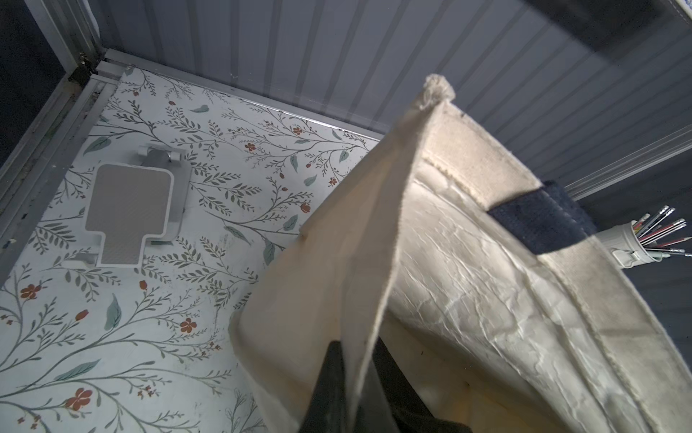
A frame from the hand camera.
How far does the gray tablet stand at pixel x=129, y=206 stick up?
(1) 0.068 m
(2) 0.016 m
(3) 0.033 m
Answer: 1
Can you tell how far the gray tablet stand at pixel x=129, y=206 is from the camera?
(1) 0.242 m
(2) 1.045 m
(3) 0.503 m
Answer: 1
